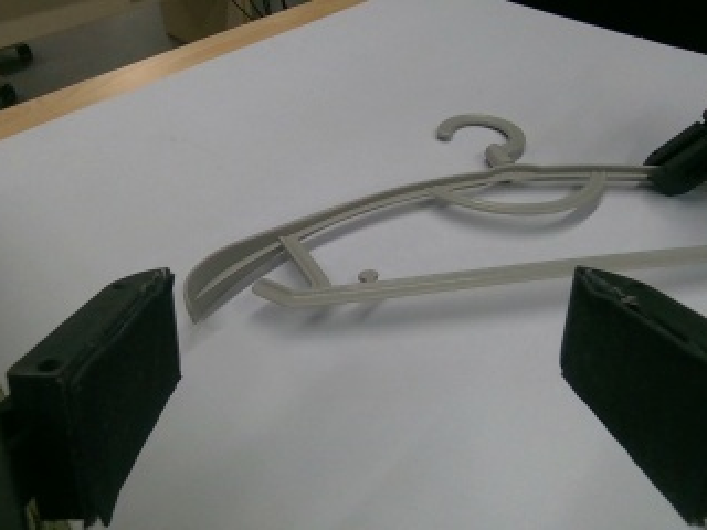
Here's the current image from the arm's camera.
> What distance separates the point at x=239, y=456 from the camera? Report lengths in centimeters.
20.2 cm
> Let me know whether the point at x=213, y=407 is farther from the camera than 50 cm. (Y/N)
N
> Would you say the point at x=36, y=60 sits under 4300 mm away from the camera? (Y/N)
Y
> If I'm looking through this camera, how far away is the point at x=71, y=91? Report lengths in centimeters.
44.9 cm
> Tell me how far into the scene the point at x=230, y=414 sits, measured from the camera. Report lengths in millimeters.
215 mm
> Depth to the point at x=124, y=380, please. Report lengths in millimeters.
74 mm
